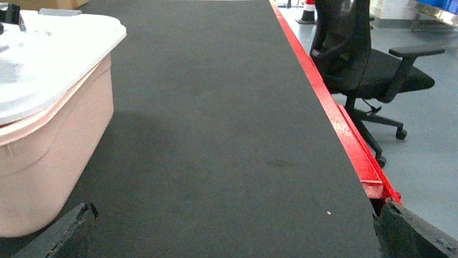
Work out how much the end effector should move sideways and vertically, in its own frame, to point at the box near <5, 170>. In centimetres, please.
left: 17.8 centimetres; down: 10.5 centimetres

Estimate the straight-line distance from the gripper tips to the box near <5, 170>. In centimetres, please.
26.3 centimetres

